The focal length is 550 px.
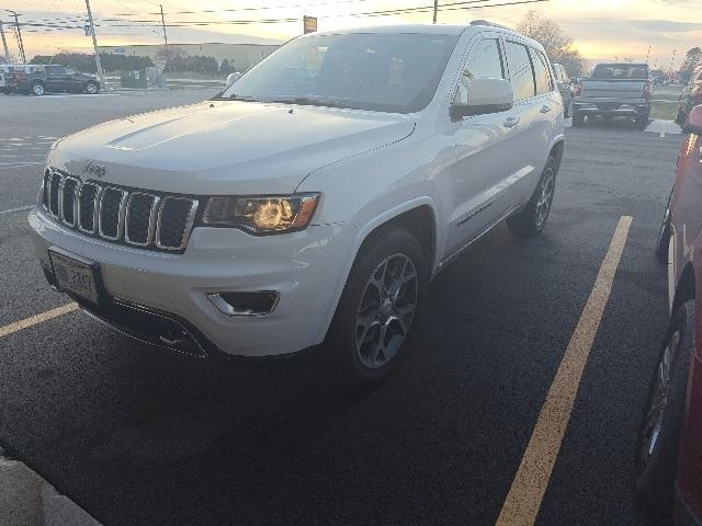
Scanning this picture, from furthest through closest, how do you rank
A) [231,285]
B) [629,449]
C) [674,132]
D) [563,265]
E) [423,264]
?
1. [674,132]
2. [563,265]
3. [423,264]
4. [629,449]
5. [231,285]

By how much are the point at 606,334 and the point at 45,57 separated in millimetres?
72712

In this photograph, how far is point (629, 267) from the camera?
494cm

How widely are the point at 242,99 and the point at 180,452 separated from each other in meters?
2.36

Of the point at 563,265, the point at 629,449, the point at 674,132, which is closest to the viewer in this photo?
the point at 629,449

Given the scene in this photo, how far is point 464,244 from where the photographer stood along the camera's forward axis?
3797 mm

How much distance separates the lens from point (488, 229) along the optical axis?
423cm

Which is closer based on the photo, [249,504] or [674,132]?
[249,504]

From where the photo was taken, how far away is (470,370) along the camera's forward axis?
324cm

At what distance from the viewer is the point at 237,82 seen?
414 cm

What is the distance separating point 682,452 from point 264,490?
1.58 metres

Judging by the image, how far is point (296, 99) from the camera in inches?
140

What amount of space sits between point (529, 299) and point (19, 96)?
104ft

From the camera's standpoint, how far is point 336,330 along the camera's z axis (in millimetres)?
2568

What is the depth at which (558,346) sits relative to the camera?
3529 mm

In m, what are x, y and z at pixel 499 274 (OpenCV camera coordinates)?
(1.29, 0.10, 4.73)

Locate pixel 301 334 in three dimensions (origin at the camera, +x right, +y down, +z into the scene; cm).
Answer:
(-22, 31, 237)

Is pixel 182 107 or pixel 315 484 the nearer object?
pixel 315 484

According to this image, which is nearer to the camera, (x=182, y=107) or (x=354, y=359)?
(x=354, y=359)

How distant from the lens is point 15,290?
4148mm

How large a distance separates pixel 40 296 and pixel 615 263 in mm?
4865

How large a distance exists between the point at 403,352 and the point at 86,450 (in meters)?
1.71

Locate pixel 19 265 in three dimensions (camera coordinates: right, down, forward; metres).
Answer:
(-2.83, 0.02, 4.66)
